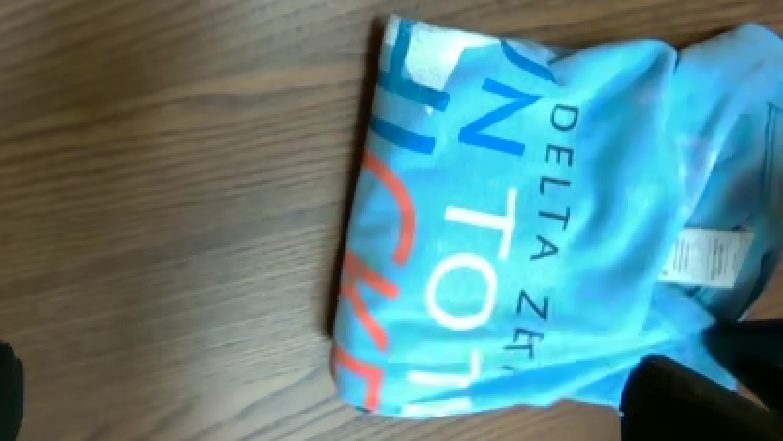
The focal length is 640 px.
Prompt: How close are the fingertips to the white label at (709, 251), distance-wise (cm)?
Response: around 29.7 cm

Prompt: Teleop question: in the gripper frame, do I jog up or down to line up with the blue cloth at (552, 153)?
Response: down

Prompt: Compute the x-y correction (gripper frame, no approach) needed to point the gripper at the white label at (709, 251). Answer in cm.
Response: right: 19.4 cm, down: 11.4 cm

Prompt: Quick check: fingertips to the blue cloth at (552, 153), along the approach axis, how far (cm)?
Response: around 20.0 cm

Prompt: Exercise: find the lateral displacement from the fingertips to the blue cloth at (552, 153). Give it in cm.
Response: right: 10.7 cm

